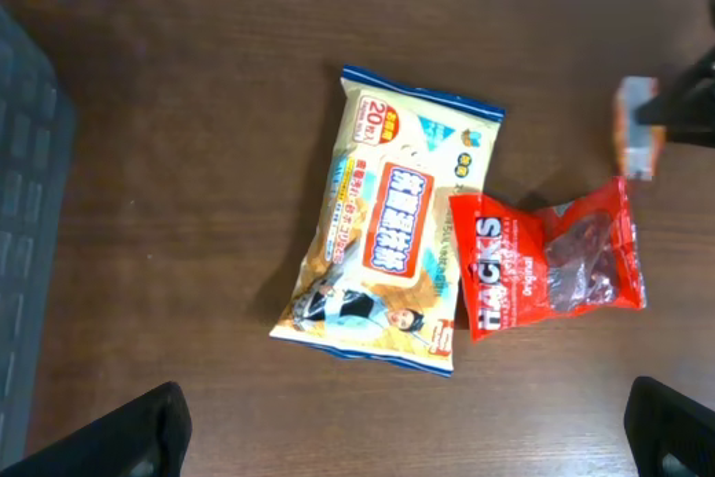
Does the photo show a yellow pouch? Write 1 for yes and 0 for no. 1
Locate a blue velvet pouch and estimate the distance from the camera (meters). can't see any blue velvet pouch
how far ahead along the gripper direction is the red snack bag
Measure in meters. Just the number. 0.231
